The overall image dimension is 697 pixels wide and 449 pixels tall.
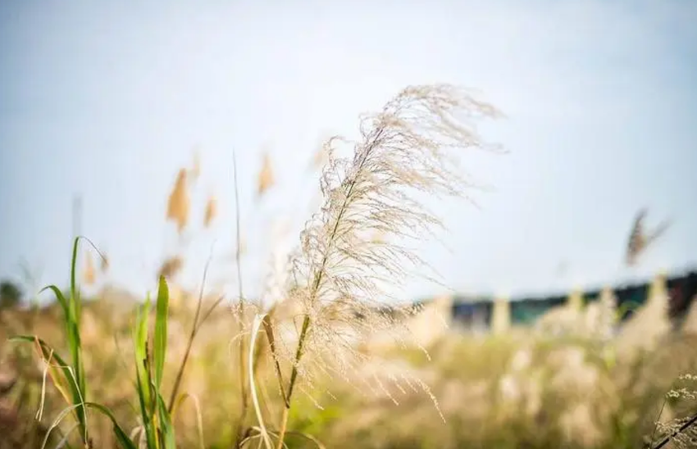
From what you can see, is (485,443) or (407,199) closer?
(407,199)

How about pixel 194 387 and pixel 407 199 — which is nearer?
pixel 407 199

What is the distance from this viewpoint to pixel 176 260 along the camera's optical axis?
283 cm

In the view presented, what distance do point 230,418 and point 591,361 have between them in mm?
2994

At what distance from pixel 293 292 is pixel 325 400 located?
3.13 meters

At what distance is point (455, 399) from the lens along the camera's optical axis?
13.0 feet

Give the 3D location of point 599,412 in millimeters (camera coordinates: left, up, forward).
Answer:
(-1489, -1115, 3695)

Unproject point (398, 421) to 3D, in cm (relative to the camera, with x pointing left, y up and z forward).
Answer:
(-33, -130, 411)

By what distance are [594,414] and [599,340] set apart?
46 centimetres

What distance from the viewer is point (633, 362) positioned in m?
4.11

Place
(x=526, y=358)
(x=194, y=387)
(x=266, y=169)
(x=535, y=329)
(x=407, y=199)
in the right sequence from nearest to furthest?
(x=407, y=199), (x=266, y=169), (x=194, y=387), (x=526, y=358), (x=535, y=329)

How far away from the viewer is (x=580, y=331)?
14.7 ft

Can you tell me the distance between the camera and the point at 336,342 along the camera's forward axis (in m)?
1.16

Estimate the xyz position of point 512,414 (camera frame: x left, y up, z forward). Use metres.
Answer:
(-1.05, -1.22, 4.01)

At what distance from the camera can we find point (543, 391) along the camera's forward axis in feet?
14.2

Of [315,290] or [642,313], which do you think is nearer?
[315,290]

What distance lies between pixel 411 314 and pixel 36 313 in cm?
241

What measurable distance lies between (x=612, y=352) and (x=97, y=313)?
3.50m

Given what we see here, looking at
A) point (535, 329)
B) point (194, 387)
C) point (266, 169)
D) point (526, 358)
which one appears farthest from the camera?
point (535, 329)

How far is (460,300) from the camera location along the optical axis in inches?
358

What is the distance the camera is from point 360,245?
1.21m

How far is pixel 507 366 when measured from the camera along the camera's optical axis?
17.0ft

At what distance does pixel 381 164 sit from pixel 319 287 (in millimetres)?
265
